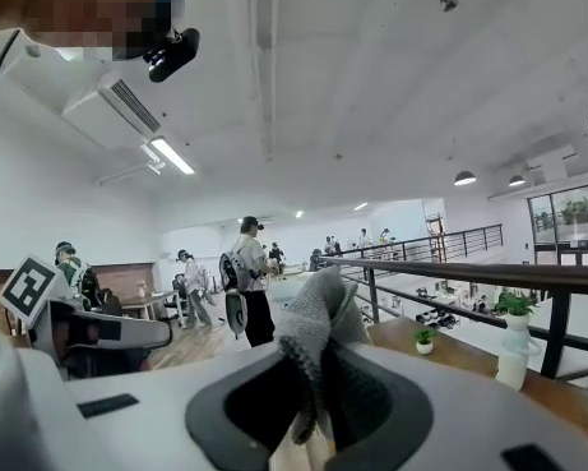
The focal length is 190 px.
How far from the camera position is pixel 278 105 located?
8.790 ft

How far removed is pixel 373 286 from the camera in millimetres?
1542

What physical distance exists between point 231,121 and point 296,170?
1616 mm

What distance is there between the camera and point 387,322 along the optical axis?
887 millimetres

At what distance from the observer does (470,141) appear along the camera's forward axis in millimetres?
3097

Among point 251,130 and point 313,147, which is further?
point 313,147

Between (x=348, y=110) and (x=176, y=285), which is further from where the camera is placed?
(x=176, y=285)

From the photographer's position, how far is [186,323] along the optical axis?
11.931 ft

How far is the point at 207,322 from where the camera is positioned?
12.210ft

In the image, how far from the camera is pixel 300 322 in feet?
0.297

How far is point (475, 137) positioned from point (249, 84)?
457.5 cm

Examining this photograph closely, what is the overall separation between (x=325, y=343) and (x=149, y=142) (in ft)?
10.040

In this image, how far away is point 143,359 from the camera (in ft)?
0.529

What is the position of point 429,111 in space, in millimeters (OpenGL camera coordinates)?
(2424, 2323, -2729)

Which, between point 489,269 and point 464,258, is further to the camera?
point 464,258

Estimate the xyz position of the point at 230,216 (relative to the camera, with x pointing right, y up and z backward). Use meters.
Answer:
(-1.367, 0.414, -4.061)

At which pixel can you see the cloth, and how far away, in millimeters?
(315, 310), 96 millimeters

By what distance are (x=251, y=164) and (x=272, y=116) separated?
51.30 inches
